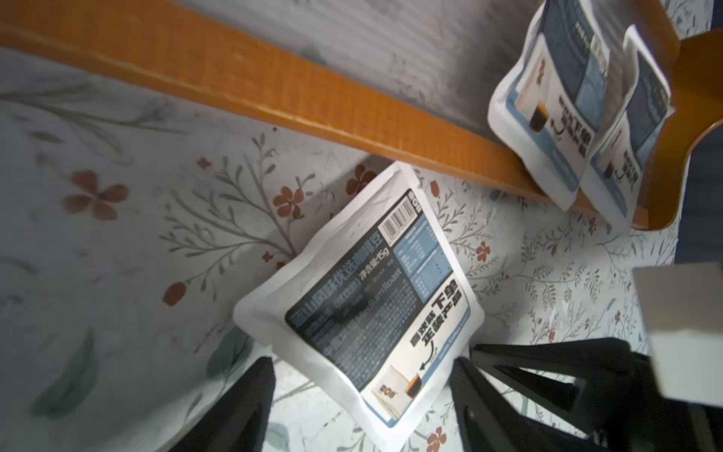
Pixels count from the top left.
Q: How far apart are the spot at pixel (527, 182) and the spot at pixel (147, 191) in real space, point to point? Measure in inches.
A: 7.2
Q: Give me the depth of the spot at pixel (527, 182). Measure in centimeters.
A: 15.0
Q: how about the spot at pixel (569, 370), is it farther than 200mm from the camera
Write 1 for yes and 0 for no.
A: 0
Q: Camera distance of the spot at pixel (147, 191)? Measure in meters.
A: 0.082
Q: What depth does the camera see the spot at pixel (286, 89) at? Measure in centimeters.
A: 7.9
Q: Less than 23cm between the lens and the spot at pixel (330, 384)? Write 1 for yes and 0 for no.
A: 1
